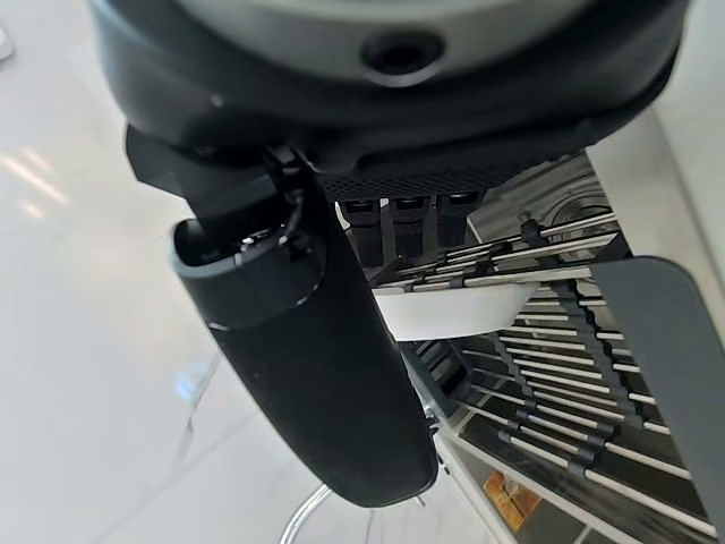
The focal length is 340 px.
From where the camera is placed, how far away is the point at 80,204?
1.396 feet

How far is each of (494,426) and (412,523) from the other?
0.30 metres

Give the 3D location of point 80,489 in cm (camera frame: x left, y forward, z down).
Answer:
(34.2, 41.6, 24.8)

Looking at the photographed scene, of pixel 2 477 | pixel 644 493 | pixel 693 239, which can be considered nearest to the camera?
pixel 693 239

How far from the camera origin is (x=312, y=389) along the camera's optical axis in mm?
63

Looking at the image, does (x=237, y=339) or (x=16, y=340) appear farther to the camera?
(x=16, y=340)

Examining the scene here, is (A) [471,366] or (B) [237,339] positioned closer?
(B) [237,339]

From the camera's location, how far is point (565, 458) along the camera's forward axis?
0.28m

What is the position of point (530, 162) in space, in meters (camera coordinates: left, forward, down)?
(-0.030, 0.061, -0.022)

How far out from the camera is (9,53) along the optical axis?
39.5 cm

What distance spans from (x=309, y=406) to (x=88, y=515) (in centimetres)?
54.5

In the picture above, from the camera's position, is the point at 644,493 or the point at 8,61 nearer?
the point at 644,493

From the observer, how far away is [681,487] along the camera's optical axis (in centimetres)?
21.5

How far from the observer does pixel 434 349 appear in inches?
16.69

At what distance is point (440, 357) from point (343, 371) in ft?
1.26

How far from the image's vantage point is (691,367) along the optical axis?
130mm

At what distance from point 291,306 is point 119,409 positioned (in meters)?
0.50

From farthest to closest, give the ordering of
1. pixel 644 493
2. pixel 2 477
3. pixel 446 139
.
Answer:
pixel 2 477 > pixel 644 493 > pixel 446 139

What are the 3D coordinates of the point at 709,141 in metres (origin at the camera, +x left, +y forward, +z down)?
(-0.095, 0.091, -0.040)

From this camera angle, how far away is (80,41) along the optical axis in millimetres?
425

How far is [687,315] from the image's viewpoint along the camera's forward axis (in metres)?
0.12

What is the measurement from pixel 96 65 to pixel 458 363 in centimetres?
59.8

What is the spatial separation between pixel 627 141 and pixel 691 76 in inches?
0.85
